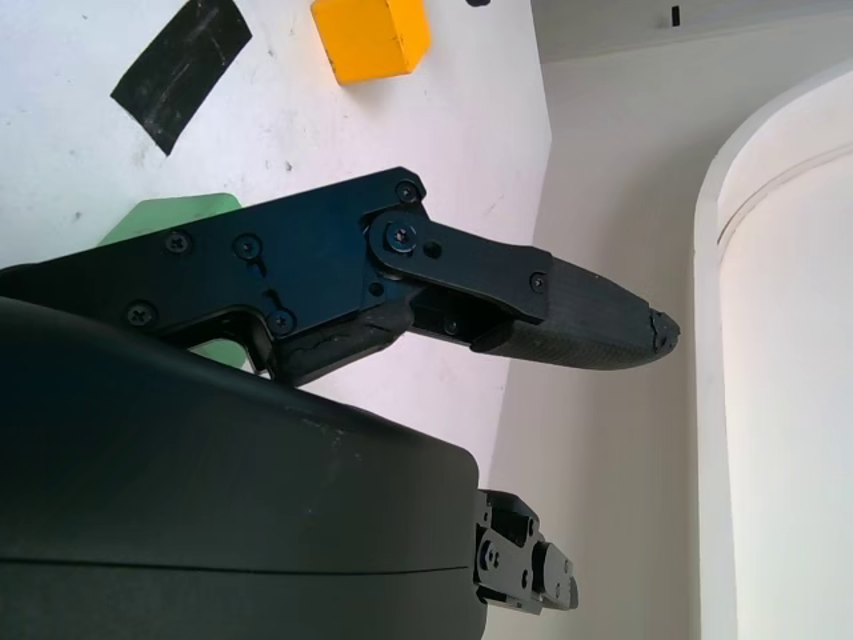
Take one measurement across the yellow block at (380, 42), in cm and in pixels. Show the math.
Real size: about 6.7 cm
Edge pixels: (323, 42), (431, 42)
Size in pixels = 431 - 323 = 108 px
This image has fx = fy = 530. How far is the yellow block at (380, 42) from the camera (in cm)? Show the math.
Depth = focal length * real size / size in pixels = 530 * 6.7 / 108 = 32.9 cm
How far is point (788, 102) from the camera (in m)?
1.12
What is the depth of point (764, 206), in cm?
124.7
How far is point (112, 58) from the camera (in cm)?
18.9
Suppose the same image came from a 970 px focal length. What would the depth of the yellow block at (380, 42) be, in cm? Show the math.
Depth = focal length * real size / size in pixels = 970 * 6.7 / 108 = 60.2 cm
